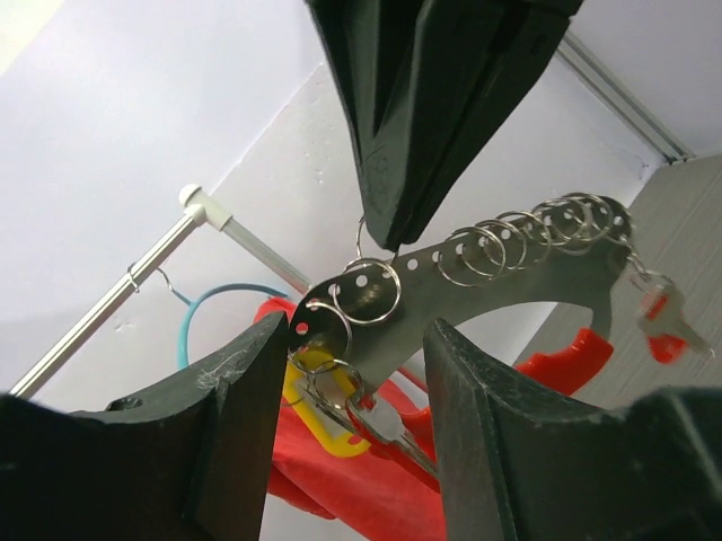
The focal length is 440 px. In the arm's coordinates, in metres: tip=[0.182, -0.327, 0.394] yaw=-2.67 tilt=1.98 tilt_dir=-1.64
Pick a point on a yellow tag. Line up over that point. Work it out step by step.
Yellow tag: pixel (334, 438)
Spot straight below the gripper: (354, 322)
Offset right in the picture: about -0.036 m
Offset up in the picture: about -0.005 m
Picture right, in the arm's axes = (cos(yaw), sin(yaw)) = (cos(-2.67), sin(-2.67)) = (-0.891, -0.454)
Picture up, in the arm's axes = (-sin(yaw), cos(yaw)) = (0.454, -0.891)
Move = offset right * picture right + offset up * picture up = -0.036 * (-0.891, -0.454) + (-0.005) * (0.454, -0.891) = (0.030, 0.021) m
Goal = tip + move = (0.182, -0.327) + (0.030, 0.021) = (0.212, -0.306) m
Distance to move = sqrt(0.030^2 + 0.021^2) = 0.037 m
Lined up already (within 0.02 m)? 0.037 >= 0.02, so no
